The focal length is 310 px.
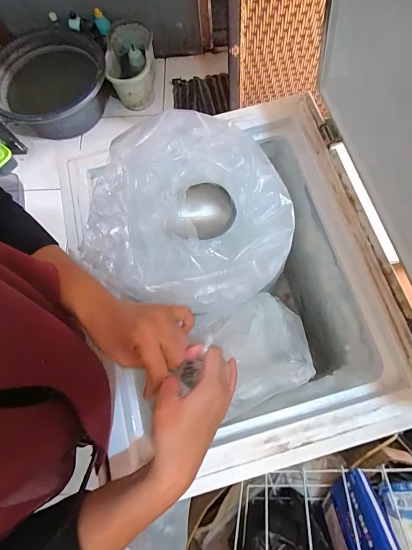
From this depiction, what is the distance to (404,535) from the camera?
14.88 inches

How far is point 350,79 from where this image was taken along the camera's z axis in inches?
18.78

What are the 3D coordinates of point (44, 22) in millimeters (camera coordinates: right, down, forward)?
(-755, -1186, 1409)

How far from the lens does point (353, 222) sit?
0.457m

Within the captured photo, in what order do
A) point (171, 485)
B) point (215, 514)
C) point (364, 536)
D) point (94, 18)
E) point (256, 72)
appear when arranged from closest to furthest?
1. point (171, 485)
2. point (364, 536)
3. point (215, 514)
4. point (256, 72)
5. point (94, 18)

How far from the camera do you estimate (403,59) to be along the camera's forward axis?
0.414m

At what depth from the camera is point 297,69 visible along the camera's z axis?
1054 mm

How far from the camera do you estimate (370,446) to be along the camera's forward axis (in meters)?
0.490

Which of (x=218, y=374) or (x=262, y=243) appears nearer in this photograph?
(x=218, y=374)

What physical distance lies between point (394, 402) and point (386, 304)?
12.8cm

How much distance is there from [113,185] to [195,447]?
0.294m

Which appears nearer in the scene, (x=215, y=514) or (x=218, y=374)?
(x=218, y=374)

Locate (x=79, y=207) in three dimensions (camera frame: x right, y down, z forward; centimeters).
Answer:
(-20.7, -11.2, 50.9)

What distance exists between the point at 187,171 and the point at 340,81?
12.32 inches

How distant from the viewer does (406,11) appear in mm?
343

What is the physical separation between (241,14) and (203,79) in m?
0.686

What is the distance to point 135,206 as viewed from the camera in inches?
16.12

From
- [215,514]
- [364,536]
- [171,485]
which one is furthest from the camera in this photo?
[215,514]

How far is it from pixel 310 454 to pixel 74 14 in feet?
6.072

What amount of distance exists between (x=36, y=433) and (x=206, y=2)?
6.023 ft

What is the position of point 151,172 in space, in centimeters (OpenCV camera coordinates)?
(-7.6, -14.5, 42.7)

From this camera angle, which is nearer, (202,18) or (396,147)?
(396,147)

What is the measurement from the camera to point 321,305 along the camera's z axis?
2.011 ft
